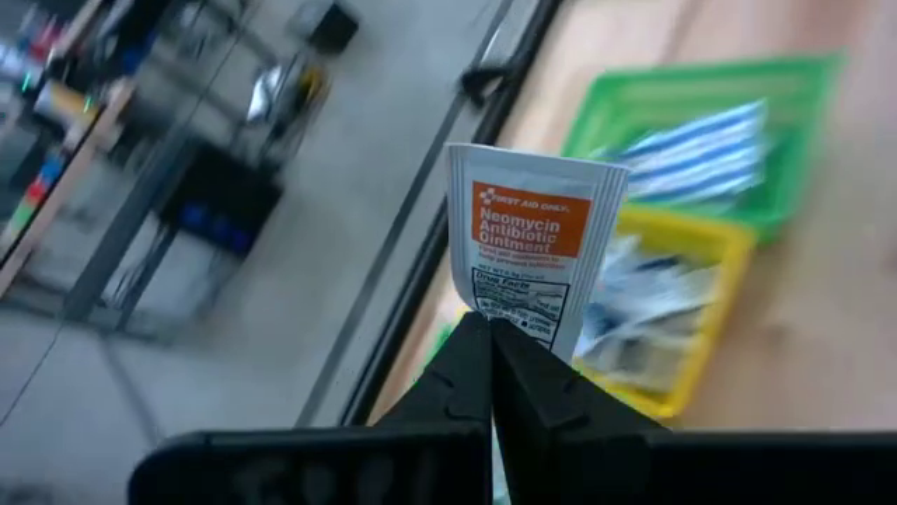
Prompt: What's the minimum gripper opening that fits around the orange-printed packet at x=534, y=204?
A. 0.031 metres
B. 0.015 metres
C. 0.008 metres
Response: A. 0.031 metres

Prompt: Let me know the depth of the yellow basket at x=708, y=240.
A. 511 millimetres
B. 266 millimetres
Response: B. 266 millimetres

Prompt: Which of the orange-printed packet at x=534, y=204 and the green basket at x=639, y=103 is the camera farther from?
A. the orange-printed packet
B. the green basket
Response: B. the green basket

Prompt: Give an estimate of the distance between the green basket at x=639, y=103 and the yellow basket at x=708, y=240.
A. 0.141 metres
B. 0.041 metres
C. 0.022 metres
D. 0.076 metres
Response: A. 0.141 metres

